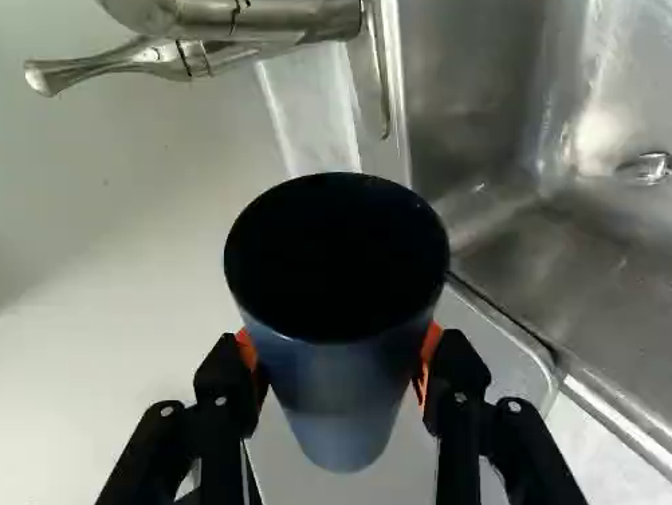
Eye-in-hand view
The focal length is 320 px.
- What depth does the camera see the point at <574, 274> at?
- 12.6 in
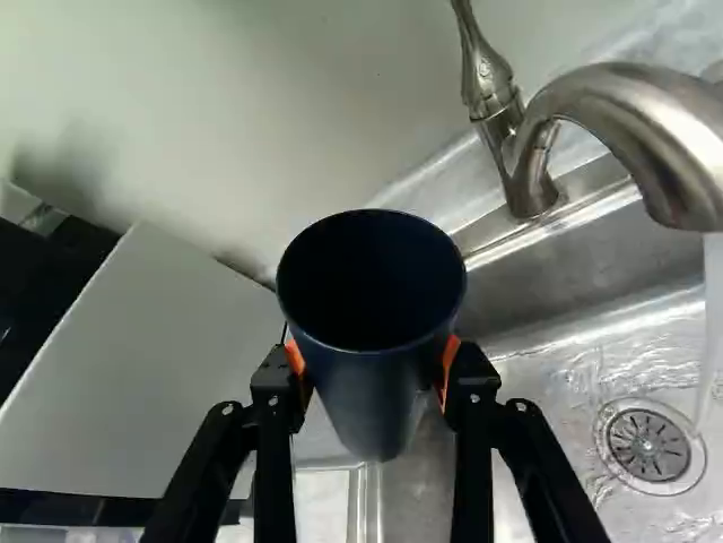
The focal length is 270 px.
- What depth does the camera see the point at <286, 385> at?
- 4.8 in
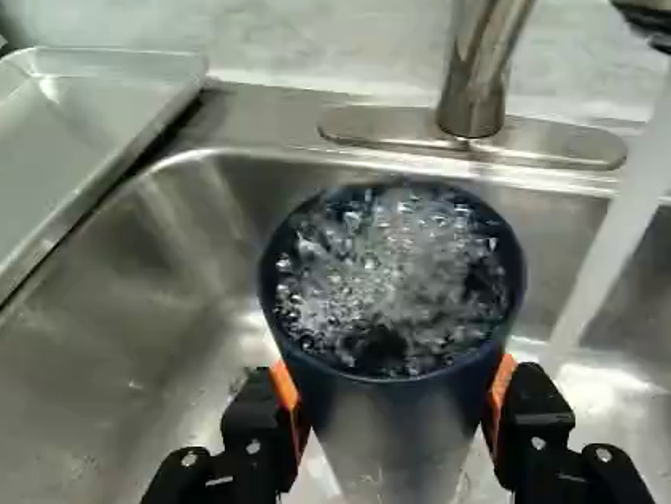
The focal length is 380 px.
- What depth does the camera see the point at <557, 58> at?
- 12.7 in
